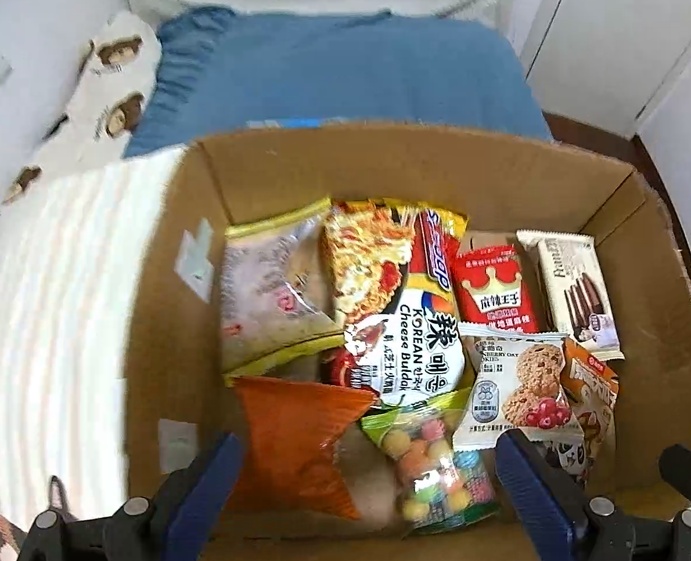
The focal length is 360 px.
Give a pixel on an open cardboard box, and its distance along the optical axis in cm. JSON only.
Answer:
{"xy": [173, 288], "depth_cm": 18.8}

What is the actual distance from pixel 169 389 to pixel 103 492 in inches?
5.86

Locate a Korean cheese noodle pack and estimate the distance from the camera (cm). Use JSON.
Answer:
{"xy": [417, 340], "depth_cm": 21.9}

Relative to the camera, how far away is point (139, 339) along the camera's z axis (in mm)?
151

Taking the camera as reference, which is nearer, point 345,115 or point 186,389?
point 186,389

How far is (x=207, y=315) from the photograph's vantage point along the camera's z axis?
0.747 ft

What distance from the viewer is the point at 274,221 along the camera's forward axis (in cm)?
26.3

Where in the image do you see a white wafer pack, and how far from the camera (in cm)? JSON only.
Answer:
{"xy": [579, 293], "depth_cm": 23.5}

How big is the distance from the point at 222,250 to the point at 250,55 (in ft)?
3.32

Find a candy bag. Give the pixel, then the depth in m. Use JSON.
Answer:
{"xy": [440, 462], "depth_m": 0.189}

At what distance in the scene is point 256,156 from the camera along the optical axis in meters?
0.22

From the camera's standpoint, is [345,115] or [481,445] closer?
[481,445]

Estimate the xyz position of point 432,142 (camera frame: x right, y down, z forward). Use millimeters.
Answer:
(54, -91, 215)

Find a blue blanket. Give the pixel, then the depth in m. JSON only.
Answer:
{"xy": [341, 73], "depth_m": 0.897}

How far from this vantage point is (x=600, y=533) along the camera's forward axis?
4.8 cm

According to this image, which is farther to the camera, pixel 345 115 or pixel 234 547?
pixel 345 115

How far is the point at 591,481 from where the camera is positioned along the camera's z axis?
19.5 centimetres

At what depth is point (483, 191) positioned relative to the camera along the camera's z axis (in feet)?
0.82

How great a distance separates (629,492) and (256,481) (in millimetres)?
272

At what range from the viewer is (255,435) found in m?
0.18

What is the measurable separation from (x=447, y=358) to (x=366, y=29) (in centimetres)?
121.8

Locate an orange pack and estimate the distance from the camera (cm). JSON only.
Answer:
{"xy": [295, 438], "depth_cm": 17.7}

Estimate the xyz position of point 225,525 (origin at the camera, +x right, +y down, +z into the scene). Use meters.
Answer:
(-0.085, 0.160, 0.187)
